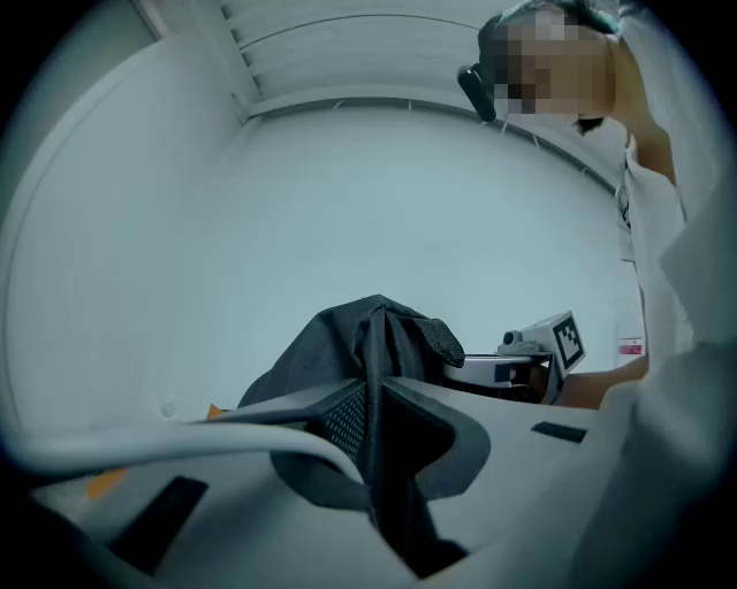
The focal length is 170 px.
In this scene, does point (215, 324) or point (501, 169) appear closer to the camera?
point (215, 324)

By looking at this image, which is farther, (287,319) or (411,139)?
(411,139)

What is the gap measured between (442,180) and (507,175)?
54.9cm

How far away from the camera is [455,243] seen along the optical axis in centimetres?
72.2

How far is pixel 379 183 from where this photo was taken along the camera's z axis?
80.5 centimetres

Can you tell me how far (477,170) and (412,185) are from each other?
490mm

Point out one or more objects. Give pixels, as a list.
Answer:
- black cloth (371, 346)

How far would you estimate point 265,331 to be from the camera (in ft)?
2.143

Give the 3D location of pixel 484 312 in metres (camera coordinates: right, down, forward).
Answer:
(0.487, 0.078, 0.655)

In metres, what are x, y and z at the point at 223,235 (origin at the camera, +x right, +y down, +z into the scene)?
(-0.787, -0.319, 0.757)

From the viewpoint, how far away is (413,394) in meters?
0.083

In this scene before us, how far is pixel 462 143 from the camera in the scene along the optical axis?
907mm

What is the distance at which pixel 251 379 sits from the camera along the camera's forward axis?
607 mm

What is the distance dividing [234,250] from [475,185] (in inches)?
52.99

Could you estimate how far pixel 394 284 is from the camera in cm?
68.5

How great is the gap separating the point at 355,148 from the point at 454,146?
666 mm

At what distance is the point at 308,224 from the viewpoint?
2.489ft
